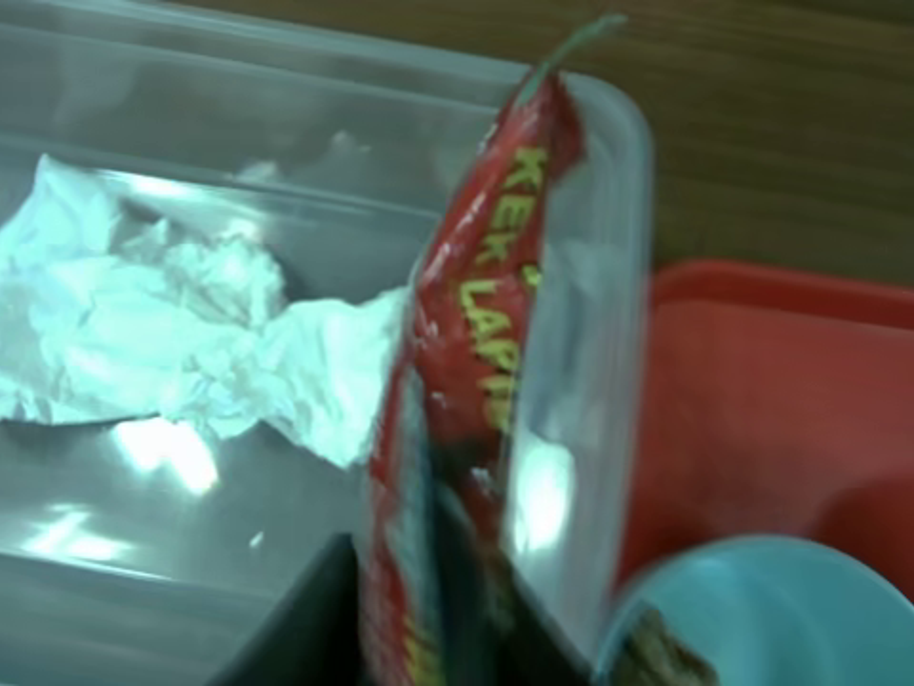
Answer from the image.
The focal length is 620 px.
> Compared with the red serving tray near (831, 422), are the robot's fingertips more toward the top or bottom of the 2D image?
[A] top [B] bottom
B
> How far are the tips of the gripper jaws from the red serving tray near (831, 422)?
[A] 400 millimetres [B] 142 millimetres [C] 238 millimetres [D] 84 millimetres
C
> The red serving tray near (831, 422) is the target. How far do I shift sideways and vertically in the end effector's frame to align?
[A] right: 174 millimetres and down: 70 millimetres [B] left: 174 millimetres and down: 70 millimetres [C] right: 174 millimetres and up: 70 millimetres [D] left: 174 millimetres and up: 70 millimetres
A
